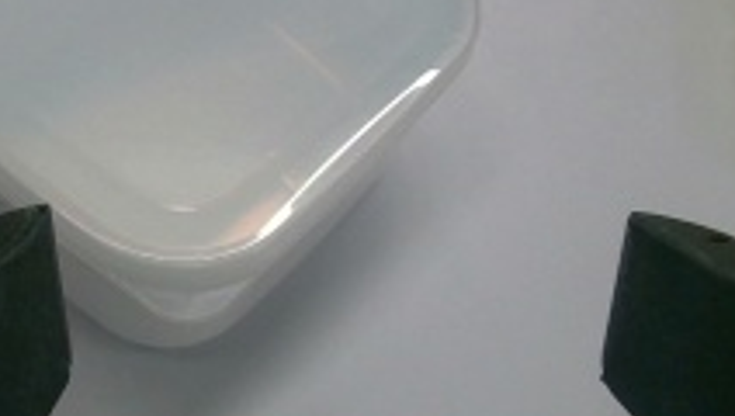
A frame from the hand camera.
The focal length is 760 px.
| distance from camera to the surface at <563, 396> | 22.1 cm |
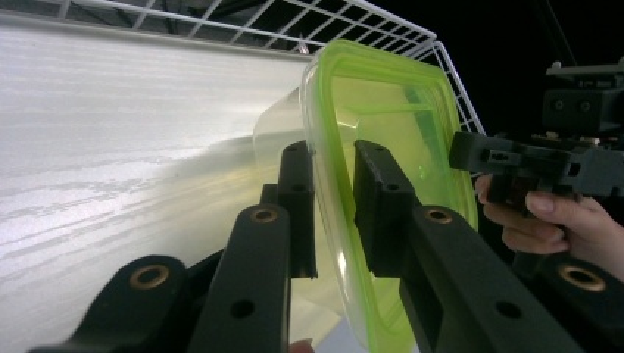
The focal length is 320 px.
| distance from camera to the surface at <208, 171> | 13.8 cm |
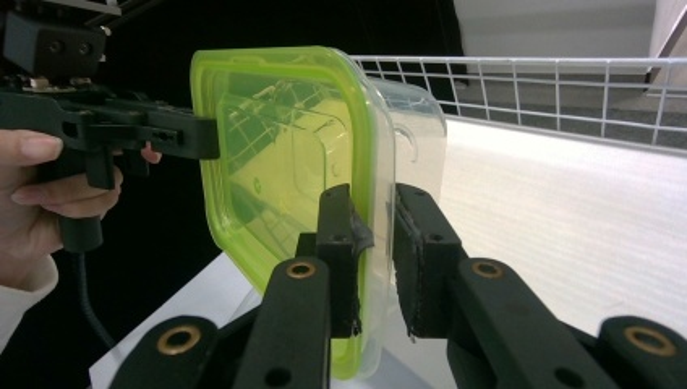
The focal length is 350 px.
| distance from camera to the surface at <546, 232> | 18.8 cm |
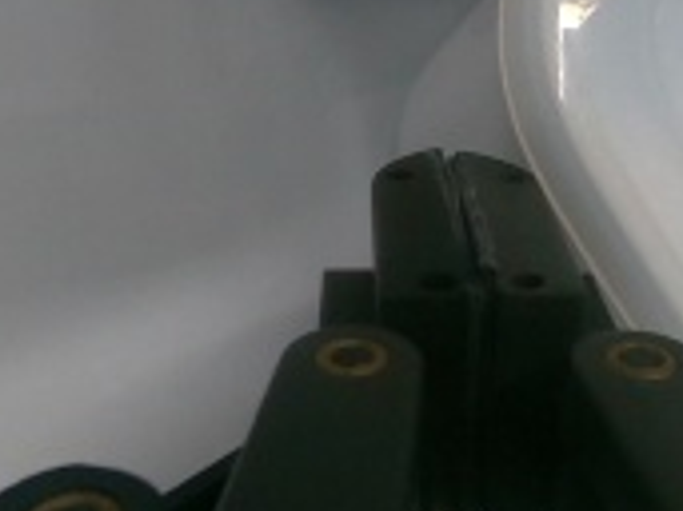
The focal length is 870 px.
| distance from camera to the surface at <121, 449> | 13.0 cm |
